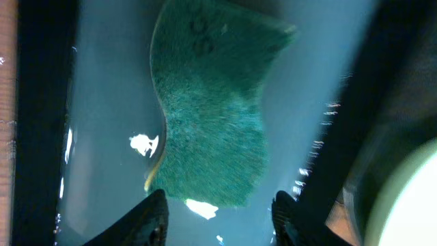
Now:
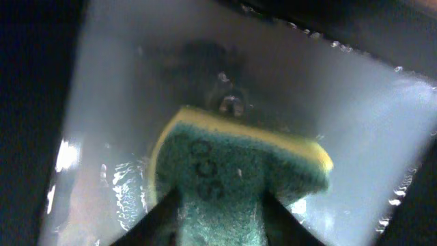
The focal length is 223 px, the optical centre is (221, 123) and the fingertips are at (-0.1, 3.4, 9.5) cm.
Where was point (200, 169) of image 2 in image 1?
[194, 27]
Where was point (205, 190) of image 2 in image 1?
[198, 46]
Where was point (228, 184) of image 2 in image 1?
[216, 39]
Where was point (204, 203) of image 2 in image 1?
[198, 60]
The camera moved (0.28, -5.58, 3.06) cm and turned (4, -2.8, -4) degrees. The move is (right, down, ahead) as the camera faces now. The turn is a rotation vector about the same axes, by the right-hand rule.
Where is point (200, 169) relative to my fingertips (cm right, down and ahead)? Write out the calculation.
Same point in image 1: (194, 27)
Lens distortion: small
Without the rotation = (194, 27) rotated by (-4, 2.8, 4) degrees = (212, 44)
Parallax in y = 44 - 169 = -125 px
Pixels from centre = 44 - 123 = -79 px
Depth = (focal length * move down - pixels from centre * move ahead) / parallax = (223 * (-5.58) - (-79) * 3.06) / (-125) = (-1244.34 - (-241.74)) / (-125) = -1002.6 / (-125) = 8.0 cm
Right of the camera = (x - centre x) * depth / focal length = (200 - 221) * 8.0 / 223 = -0.8 cm
Down from the camera = (y - centre y) * depth / focal length = (169 - 123) * 8.0 / 223 = 1.7 cm
Offset = (right, down, depth) - fingertips = (-0.8, 1.7, 8.0) - (-0.1, 3.4, 9.5) = (-0.7, -1.7, -1.5) cm
Is that point where the fingertips would close? no
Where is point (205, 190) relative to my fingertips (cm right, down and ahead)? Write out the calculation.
Same point in image 1: (198, 46)
Lens distortion: small
Without the rotation = (198, 46) rotated by (-4, 2.8, 4) degrees = (214, 62)
Parallax in y = 62 - 190 = -128 px
Pixels from centre = 62 - 123 = -61 px
Depth = (focal length * move down - pixels from centre * move ahead) / parallax = (223 * (-5.58) - (-61) * 3.06) / (-128) = (-1244.34 - (-186.66)) / (-128) = -1057.68 / (-128) = 8.3 cm
Right of the camera = (x - centre x) * depth / focal length = (205 - 221) * 8.3 / 223 = -0.6 cm
Down from the camera = (y - centre y) * depth / focal length = (190 - 123) * 8.3 / 223 = 2.5 cm
Offset = (right, down, depth) - fingertips = (-0.6, 2.5, 8.3) - (-0.1, 3.4, 9.5) = (-0.5, -0.9, -1.2) cm
Is that point where the fingertips would close? maybe
